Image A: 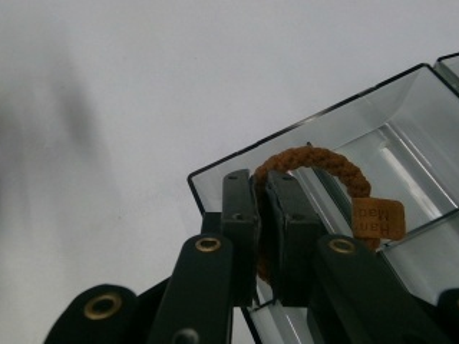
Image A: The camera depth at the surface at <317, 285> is 67mm.
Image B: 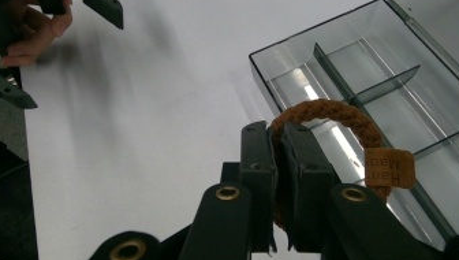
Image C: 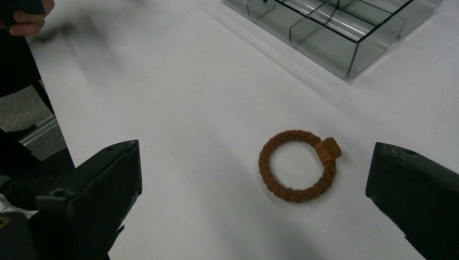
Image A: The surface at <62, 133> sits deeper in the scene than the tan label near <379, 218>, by 140mm.
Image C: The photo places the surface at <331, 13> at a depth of 227mm.
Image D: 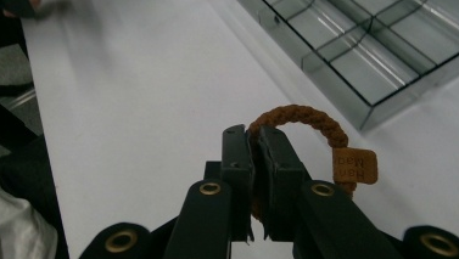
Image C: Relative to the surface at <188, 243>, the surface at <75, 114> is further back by 84mm.
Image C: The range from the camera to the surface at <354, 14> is 218mm.
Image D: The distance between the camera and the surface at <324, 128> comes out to 95mm.
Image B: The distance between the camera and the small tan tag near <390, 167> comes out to 85mm.
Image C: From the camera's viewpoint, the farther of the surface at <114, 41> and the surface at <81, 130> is the surface at <114, 41>.
